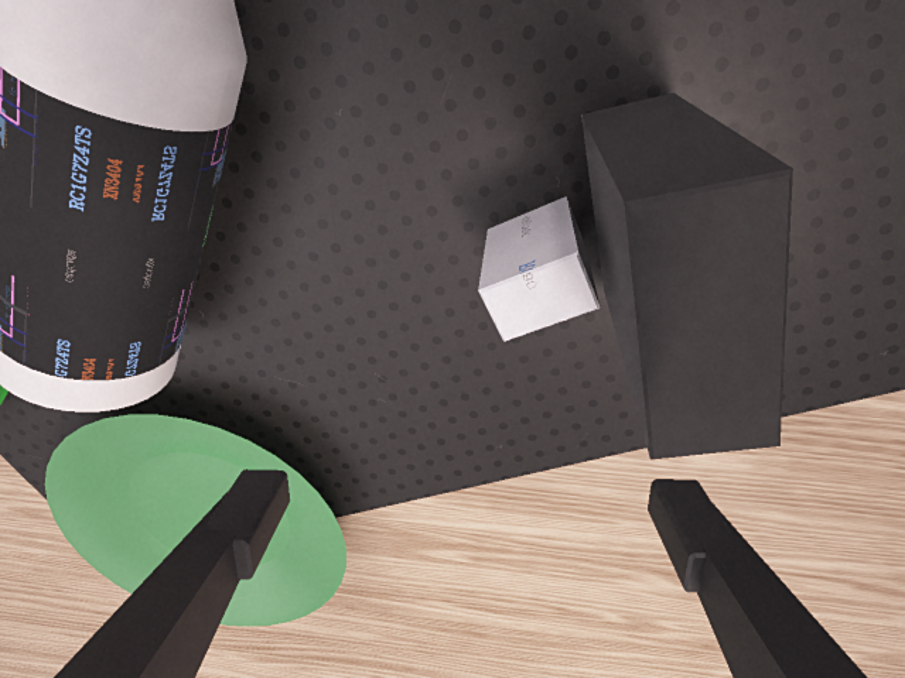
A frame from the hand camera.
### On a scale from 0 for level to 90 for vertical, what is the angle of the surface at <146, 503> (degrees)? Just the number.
0

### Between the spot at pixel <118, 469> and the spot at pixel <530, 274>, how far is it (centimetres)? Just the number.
24.0

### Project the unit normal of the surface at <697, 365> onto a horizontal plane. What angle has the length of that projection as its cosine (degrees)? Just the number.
90

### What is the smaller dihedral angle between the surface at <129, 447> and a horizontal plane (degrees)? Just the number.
23

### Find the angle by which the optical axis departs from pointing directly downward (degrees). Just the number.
32

